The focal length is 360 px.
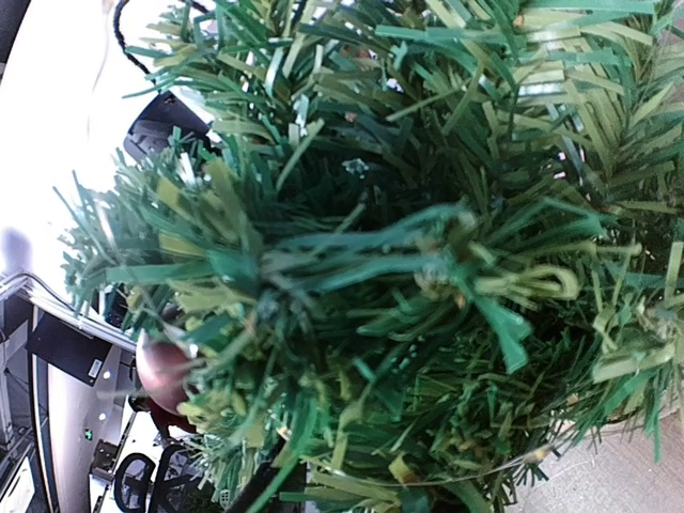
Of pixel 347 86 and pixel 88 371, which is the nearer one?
pixel 347 86

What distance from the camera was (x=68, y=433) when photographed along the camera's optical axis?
8.041 ft

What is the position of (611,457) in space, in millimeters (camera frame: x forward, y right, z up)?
(153, 159, -123)

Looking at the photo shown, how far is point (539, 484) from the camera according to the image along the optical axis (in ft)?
0.623

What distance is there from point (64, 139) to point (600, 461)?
93.1 cm

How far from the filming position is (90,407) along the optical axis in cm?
274.2

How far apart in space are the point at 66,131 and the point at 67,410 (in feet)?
11.036

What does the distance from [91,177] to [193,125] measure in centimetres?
51.7

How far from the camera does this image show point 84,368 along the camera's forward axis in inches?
29.43

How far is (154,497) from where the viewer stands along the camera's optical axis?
3.938 ft

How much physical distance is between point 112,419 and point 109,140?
359.7 centimetres

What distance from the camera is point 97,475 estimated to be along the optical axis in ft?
7.547

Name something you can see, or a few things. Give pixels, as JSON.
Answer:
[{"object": "red ball", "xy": [160, 374]}]

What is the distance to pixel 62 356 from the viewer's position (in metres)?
0.717

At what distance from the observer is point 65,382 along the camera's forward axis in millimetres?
2539

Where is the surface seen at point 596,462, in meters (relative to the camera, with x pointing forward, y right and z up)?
(0.161, 0.154, -0.128)
